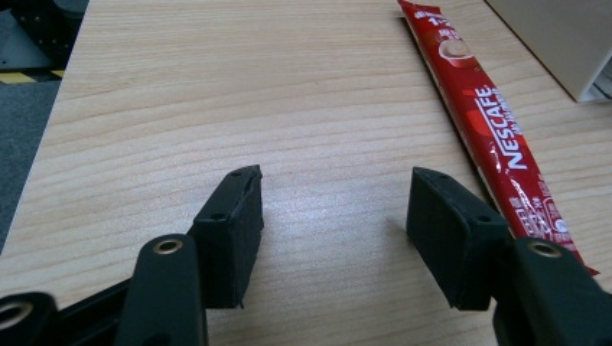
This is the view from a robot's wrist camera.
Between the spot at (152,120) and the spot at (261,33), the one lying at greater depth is the spot at (261,33).
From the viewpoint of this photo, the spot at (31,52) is 93.2 centimetres away.
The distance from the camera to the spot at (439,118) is 13.9 centimetres.
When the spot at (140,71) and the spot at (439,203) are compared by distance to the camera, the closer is the spot at (439,203).
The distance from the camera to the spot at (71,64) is 14.7 centimetres.
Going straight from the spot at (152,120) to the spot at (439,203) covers 11.6 centimetres.
